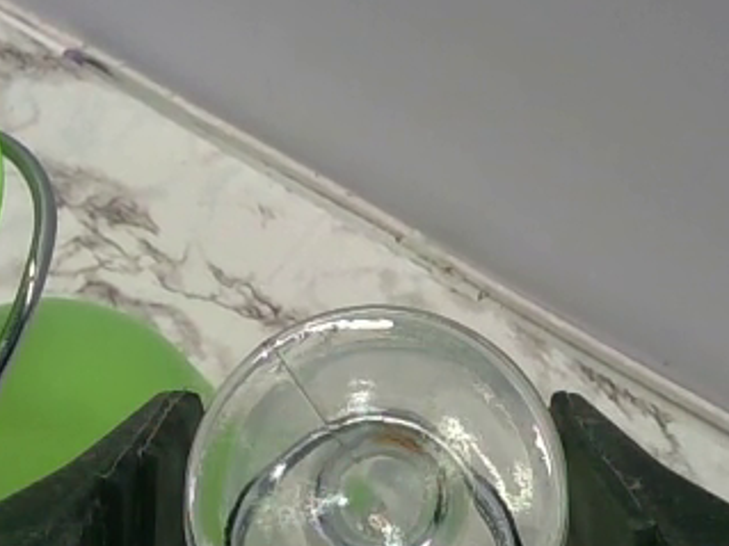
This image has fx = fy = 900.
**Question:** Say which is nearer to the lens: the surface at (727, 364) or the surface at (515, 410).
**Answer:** Should be the surface at (515, 410).

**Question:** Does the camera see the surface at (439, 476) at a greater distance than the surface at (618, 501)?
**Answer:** Yes.

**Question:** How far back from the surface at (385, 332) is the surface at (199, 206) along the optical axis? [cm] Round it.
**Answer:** The surface at (199, 206) sits 44 centimetres further back.

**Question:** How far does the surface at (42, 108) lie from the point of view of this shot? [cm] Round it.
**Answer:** Roughly 61 centimetres.

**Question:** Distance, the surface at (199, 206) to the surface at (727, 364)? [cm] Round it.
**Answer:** It's about 33 centimetres.

